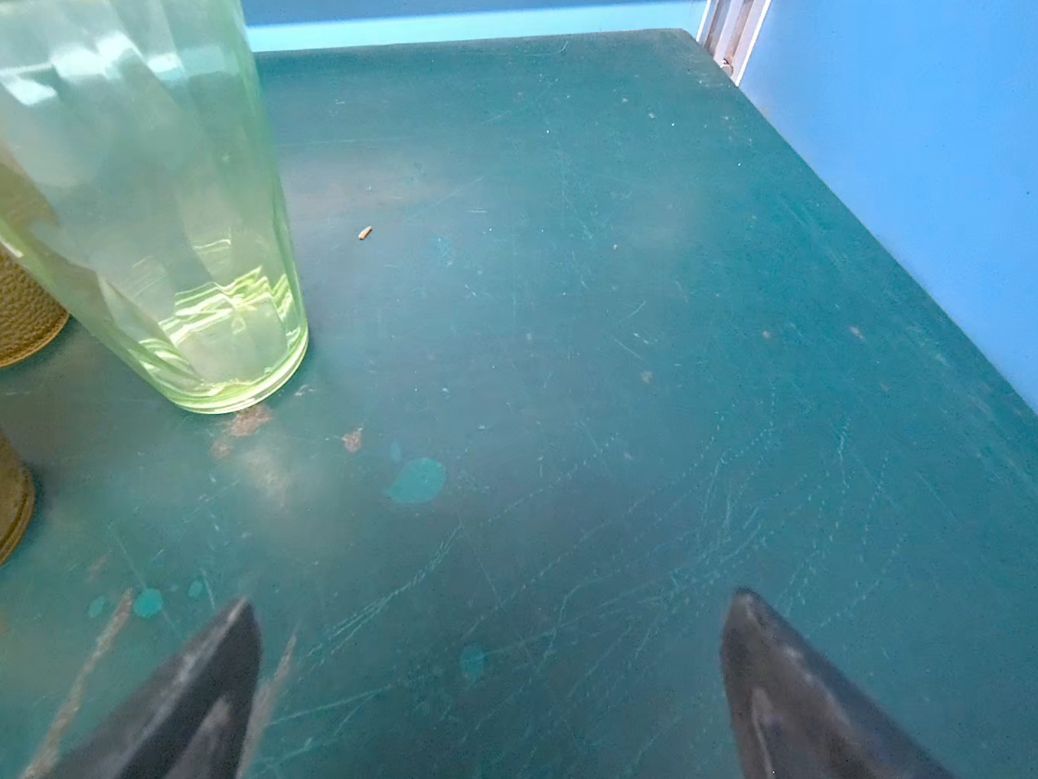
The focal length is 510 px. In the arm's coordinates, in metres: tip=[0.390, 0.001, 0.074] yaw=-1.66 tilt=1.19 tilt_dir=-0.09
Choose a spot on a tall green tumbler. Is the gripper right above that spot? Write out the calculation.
Tall green tumbler: at (34, 37)
Going straight down, the gripper lands at: (469, 687)
Error right in the picture ≈ -0.081 m
Error up in the picture ≈ 0.075 m
Picture right, in the arm's axes = (cos(yaw), sin(yaw)) = (cos(-1.66), sin(-1.66)) = (-0.089, -0.996)
Picture up, in the arm's axes = (-sin(yaw), cos(yaw)) = (0.996, -0.089)
Move = error right * picture right + error up * picture up = -0.081 * (-0.089, -0.996) + 0.075 * (0.996, -0.089) = (0.082, 0.074) m
New position = tip + move = (0.390, 0.001) + (0.082, 0.074) = (0.472, 0.075) m
Length of the move = sqrt(0.082^2 + 0.074^2) = 0.110 m
Lined up (within 0.02 m)? 0.110 >= 0.02, so no
